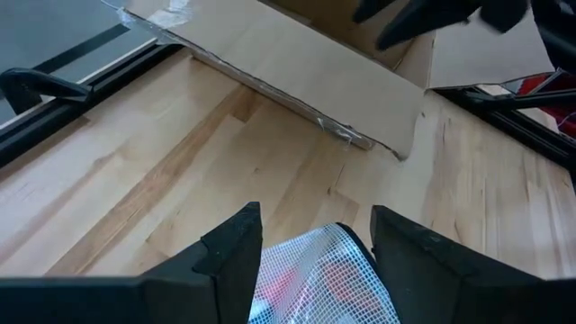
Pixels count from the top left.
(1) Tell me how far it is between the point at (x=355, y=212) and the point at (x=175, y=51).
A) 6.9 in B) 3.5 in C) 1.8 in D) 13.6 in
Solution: D
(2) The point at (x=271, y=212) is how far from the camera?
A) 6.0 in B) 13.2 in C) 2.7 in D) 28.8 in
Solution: B
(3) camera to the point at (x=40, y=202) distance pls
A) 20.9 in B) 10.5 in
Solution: B
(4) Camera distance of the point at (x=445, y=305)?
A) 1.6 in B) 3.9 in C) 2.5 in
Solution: C
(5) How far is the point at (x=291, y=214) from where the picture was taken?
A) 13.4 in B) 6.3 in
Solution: A
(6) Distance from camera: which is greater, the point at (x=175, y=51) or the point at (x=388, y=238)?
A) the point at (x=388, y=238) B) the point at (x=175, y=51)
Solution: B
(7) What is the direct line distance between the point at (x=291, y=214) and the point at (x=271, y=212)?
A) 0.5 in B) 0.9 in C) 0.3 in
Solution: B
